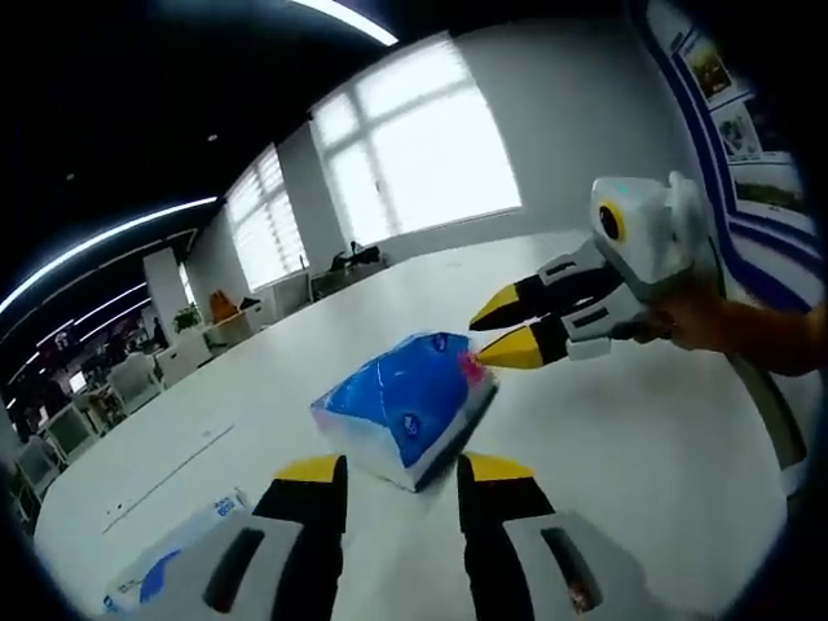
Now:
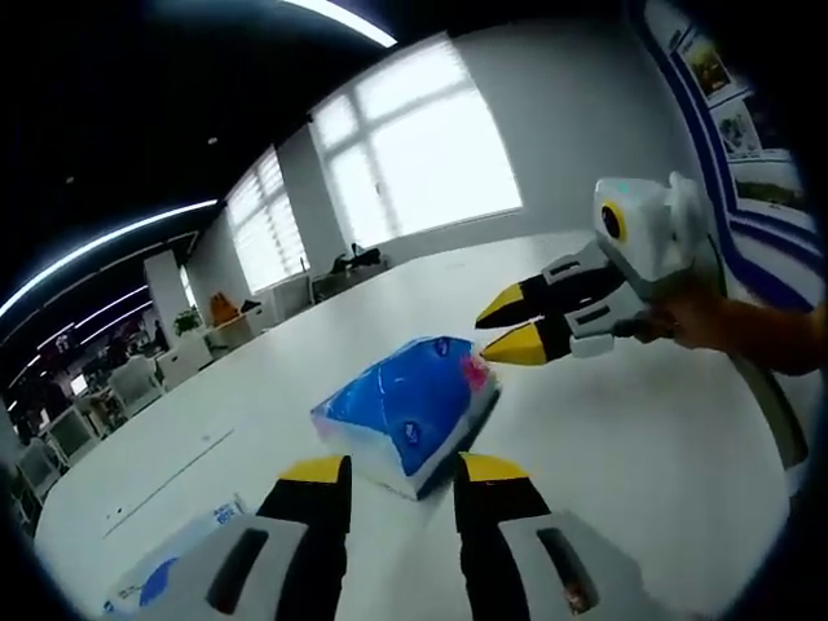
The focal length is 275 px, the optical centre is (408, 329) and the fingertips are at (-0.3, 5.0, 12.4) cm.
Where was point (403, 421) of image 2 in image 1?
[402, 413]
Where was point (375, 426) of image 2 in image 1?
[375, 418]
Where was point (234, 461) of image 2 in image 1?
[235, 455]
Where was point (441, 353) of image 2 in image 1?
[439, 349]
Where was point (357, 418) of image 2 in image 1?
[357, 411]
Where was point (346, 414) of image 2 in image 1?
[345, 407]
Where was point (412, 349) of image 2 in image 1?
[410, 344]
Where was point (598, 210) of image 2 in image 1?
[595, 209]
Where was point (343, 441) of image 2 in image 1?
[343, 434]
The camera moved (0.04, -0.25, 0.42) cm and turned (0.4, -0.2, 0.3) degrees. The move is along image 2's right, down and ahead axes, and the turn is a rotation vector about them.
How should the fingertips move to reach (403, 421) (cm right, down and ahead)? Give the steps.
Same point in image 1: (402, 413)
Lens distortion: small
With the camera's turn undone = (402, 413) rotated by (-0.4, 0.2, -0.3) degrees = (403, 415)
Disparity in y = 415 - 421 = -6 px, too small to triangulate
Estimated depth ≈ 16.1 cm
Right of the camera ≈ -0.3 cm
Down from the camera ≈ 5.6 cm
Offset = (right, down, depth) - fingertips = (-0.3, 5.6, 16.1) - (-0.3, 5.0, 12.4) = (0.0, 0.6, 3.7) cm
Between the fingers? no
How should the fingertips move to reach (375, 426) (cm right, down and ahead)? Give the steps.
Same point in image 1: (375, 418)
Lens distortion: small
With the camera's turn undone = (375, 418) rotated by (-0.4, 0.2, -0.3) degrees = (376, 420)
Disparity in y = 420 - 426 = -6 px, too small to triangulate
Estimated depth ≈ 16.1 cm
Right of the camera ≈ -2.0 cm
Down from the camera ≈ 6.0 cm
Offset = (right, down, depth) - fingertips = (-2.0, 6.0, 16.1) - (-0.3, 5.0, 12.4) = (-1.7, 1.0, 3.7) cm
Between the fingers? no
